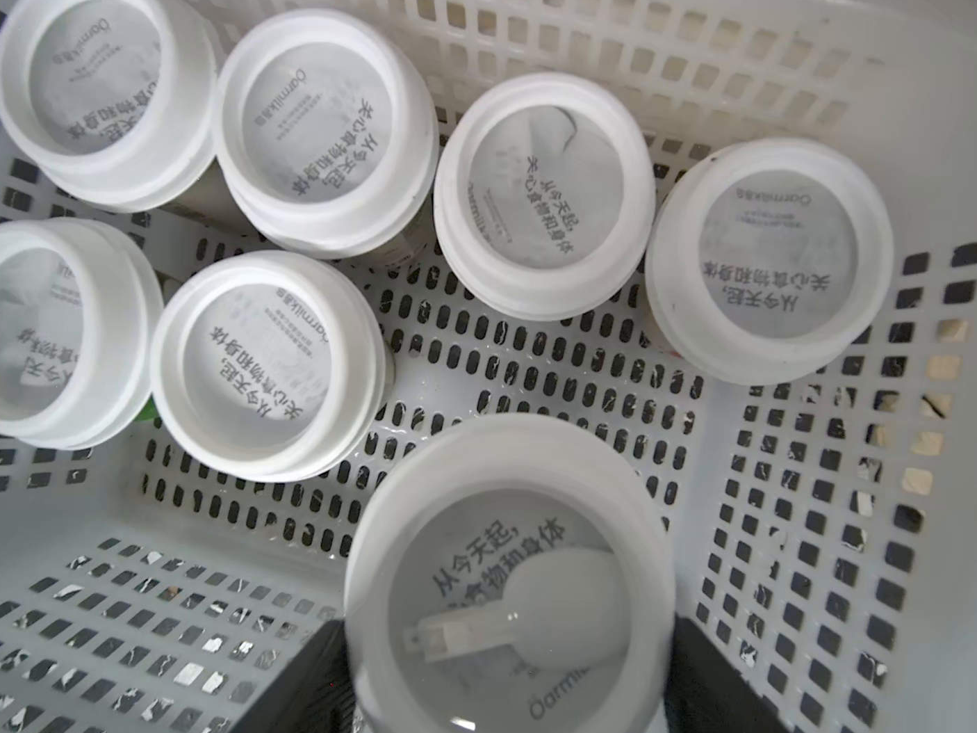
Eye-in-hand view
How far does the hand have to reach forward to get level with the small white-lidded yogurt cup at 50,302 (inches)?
about 3.4 in
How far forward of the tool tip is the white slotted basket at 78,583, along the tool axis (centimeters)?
about 6.8 cm
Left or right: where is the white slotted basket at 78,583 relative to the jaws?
left
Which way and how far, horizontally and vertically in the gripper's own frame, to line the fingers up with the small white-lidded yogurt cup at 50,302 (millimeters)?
155 mm to the left and 38 mm up
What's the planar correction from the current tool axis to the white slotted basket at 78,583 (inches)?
6.8 in to the left and 2.5 in down
